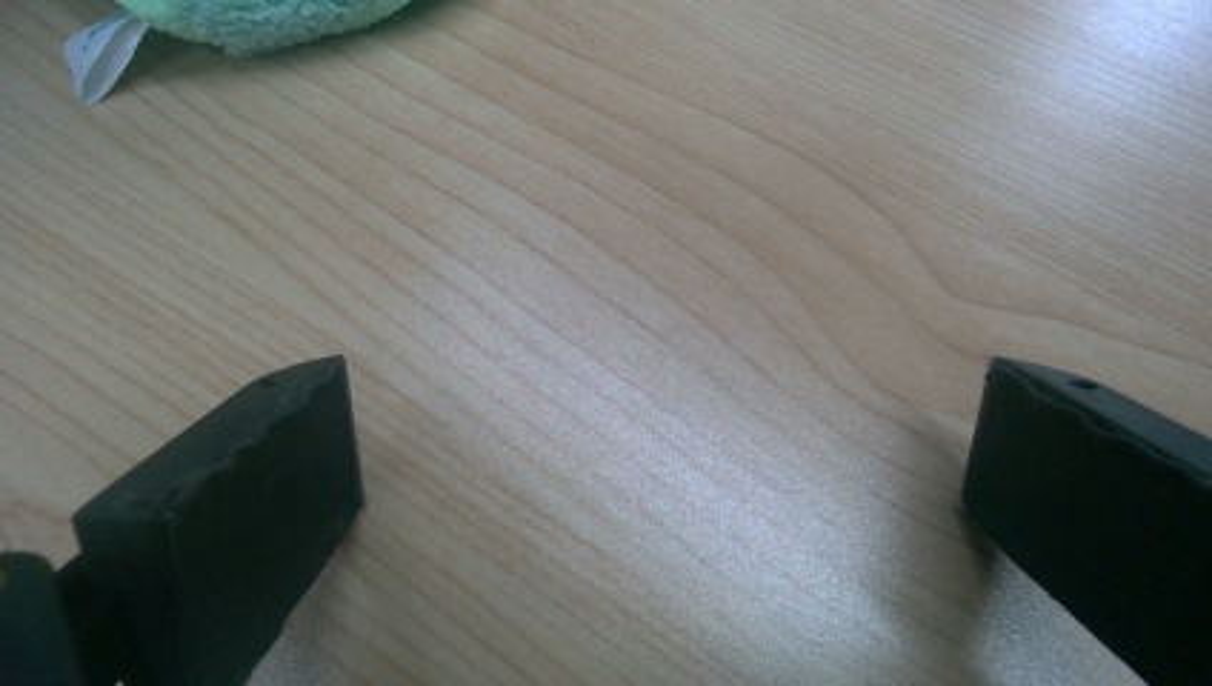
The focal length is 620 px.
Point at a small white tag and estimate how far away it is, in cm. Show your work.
Position in the image: (98, 50)
Edges: (71, 34), (123, 69)
Size in pixels = sqrt((123 - 71)^2 + (69 - 34)^2) = 63 px
Real size: about 1.4 cm
Depth = focal length * real size / size in pixels = 620 * 1.4 / 63 = 13.8 cm
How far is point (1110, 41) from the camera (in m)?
0.141
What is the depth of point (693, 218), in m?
0.119
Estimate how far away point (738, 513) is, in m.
0.095
